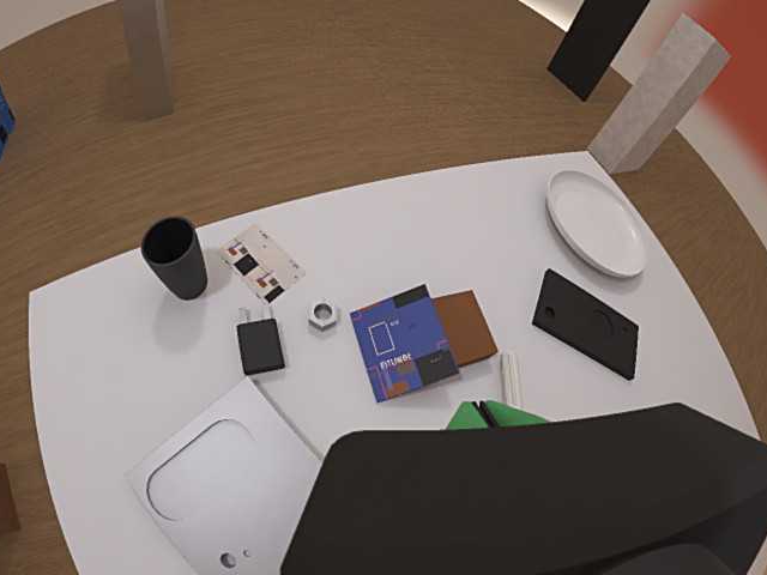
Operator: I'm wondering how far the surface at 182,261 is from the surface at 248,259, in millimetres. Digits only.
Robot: 94
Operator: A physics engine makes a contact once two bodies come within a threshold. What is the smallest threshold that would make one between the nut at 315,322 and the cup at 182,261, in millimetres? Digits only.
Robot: 105
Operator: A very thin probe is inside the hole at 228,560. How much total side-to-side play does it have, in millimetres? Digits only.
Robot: 13
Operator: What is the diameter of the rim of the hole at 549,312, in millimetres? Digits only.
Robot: 14
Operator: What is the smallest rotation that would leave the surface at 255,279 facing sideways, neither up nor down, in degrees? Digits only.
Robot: 90
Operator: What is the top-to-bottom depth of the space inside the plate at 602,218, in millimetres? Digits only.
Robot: 24
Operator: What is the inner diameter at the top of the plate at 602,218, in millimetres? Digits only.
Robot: 196
